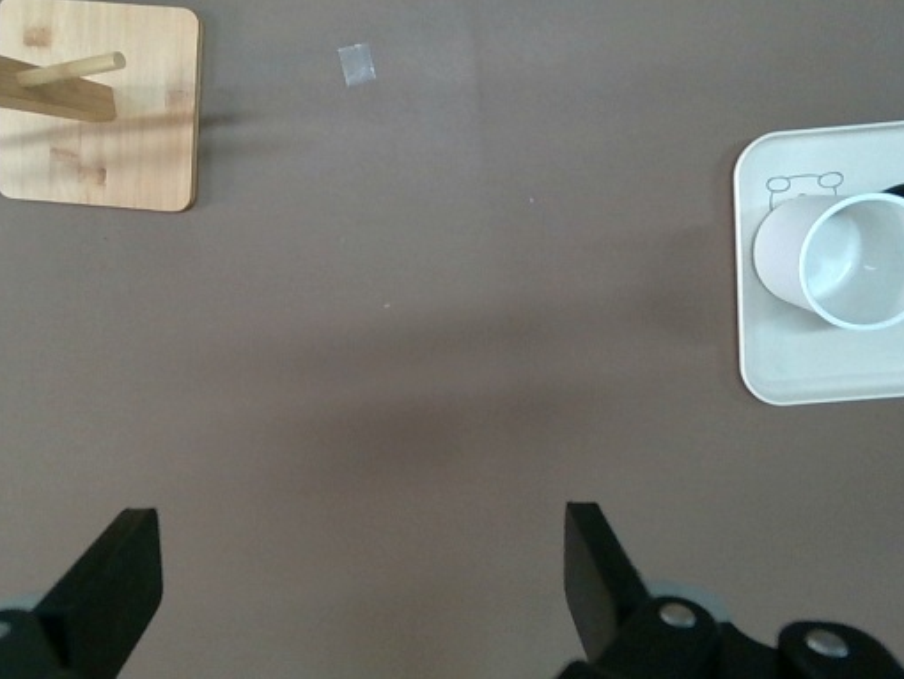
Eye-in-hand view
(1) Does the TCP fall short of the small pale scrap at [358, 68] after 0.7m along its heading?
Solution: no
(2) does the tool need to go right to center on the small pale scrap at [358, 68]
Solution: no
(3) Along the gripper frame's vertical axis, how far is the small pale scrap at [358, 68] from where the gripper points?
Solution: up by 0.181m
